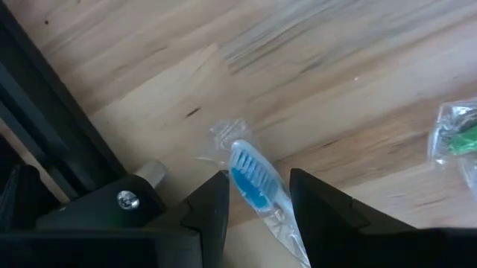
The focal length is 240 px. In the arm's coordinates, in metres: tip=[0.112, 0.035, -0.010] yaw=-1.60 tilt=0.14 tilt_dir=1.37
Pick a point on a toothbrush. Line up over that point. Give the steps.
Toothbrush: pixel (256, 176)
Going straight down, the gripper lands at: (262, 178)
Gap right in the picture ≈ -0.003 m
Gap up in the picture ≈ 0.004 m
Picture right, in the arm's axes = (cos(yaw), sin(yaw)) = (cos(-1.60), sin(-1.60)) = (-0.029, -1.000)
Picture up, in the arm's axes = (-sin(yaw), cos(yaw)) = (1.000, -0.029)
Move = gap right × picture right + gap up × picture up = -0.003 × (-0.029, -1.000) + 0.004 × (1.000, -0.029) = (0.004, 0.003) m
Target = tip + move = (0.112, 0.035) + (0.004, 0.003) = (0.116, 0.038) m
Length of the move = √(0.004² + 0.003²) = 0.005 m
Lined up to begin with (within 0.02 m)? 0.005 < 0.02, so yes
